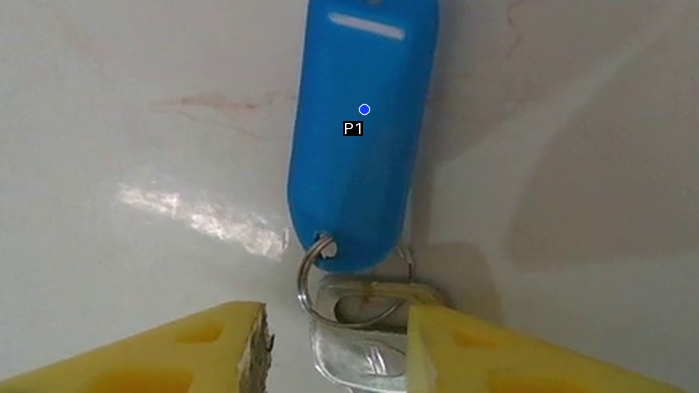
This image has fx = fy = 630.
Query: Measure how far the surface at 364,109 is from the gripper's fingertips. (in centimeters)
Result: Roughly 3.5 centimetres
